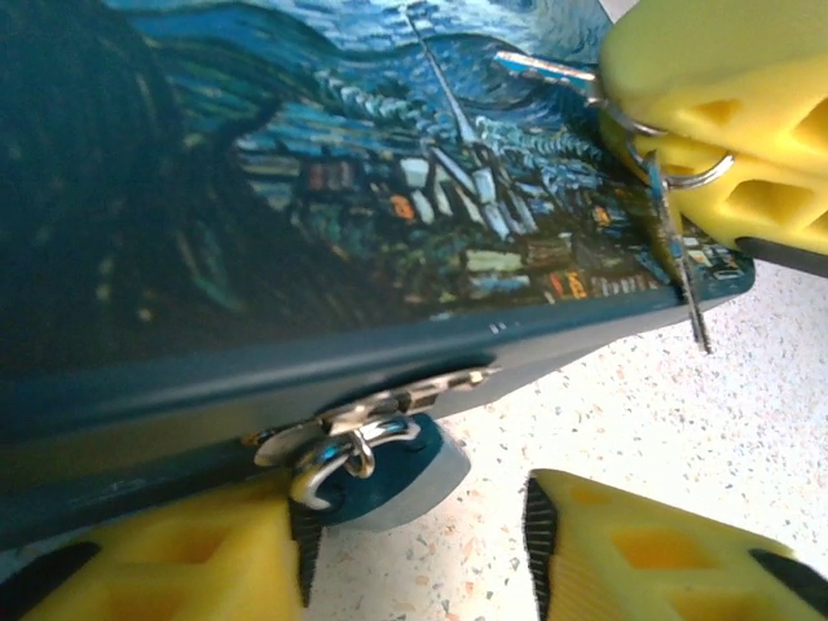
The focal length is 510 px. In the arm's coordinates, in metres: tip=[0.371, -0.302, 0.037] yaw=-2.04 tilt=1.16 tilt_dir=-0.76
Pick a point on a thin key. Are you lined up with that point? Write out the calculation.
Thin key: pixel (675, 247)
Going straight down, the gripper lands at: (363, 517)
Error right in the image ≈ 0.010 m
Error up in the image ≈ 0.025 m
Image right, in the arm's axes = (cos(yaw), sin(yaw)) = (cos(-2.04), sin(-2.04)) = (-0.452, -0.892)
Image up, in the arm's axes = (-sin(yaw), cos(yaw)) = (0.892, -0.452)
Move = error right × image right + error up × image up = 0.010 × (-0.452, -0.892) + 0.025 × (0.892, -0.452) = (0.018, -0.020) m
Target = tip + move = (0.371, -0.302) + (0.018, -0.020) = (0.389, -0.322) m
Length of the move = √(0.018² + (-0.020)²) = 0.027 m
Lined up (within 0.02 m)? 0.027 ≥ 0.02, so no
